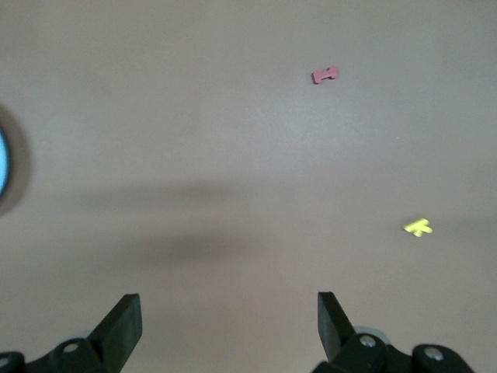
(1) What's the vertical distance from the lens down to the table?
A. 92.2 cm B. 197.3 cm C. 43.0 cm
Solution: C
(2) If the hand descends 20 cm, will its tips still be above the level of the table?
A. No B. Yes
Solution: B
